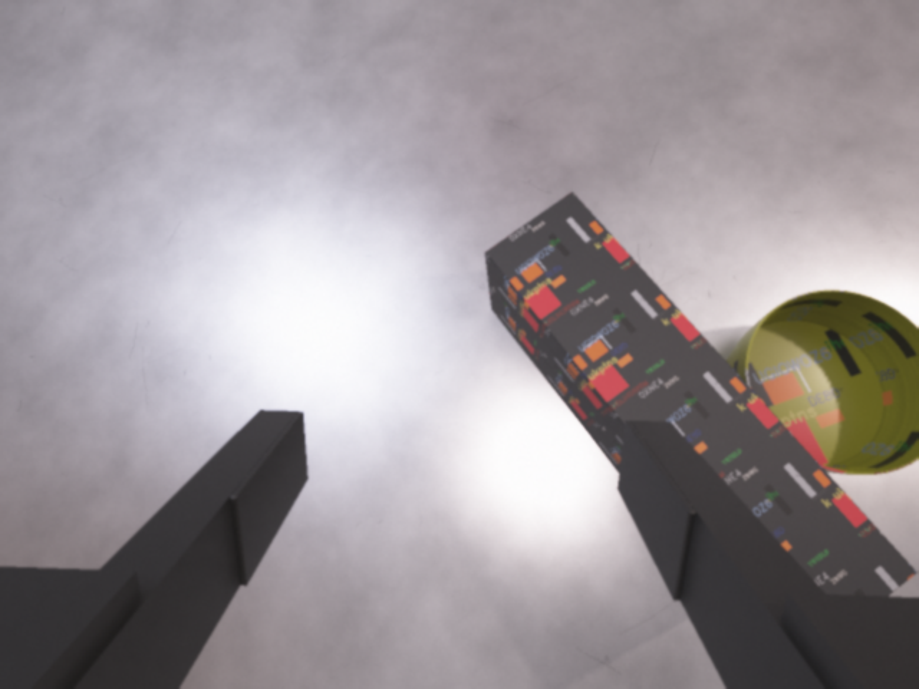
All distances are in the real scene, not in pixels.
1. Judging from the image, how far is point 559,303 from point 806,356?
~0.18 metres
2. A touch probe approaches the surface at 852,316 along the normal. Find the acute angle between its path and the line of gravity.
~83°
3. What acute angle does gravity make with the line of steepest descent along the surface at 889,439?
~8°
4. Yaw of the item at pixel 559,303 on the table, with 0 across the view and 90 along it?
~55°
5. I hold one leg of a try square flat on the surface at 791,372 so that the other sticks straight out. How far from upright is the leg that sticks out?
~0°
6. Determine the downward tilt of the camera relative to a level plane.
~74°
